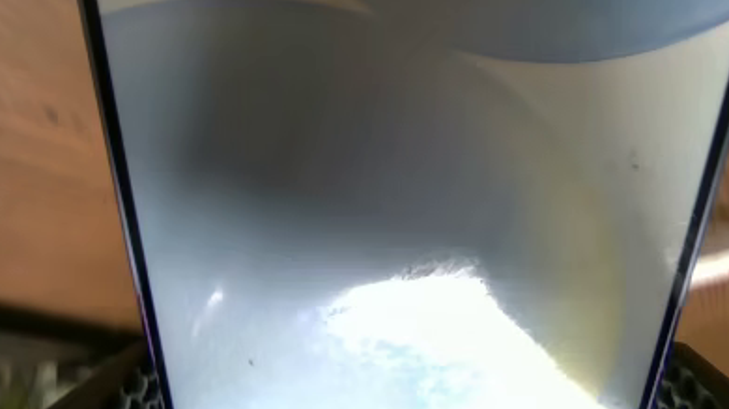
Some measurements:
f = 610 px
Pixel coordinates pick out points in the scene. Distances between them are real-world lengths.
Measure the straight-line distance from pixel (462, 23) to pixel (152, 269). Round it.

5 cm.

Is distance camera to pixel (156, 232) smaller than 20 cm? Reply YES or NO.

YES.

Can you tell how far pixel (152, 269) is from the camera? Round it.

8 cm.

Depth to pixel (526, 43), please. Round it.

7 cm.

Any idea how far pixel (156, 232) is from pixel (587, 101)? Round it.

6 cm.

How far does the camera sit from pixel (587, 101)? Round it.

7 cm.

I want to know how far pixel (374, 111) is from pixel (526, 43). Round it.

2 cm.

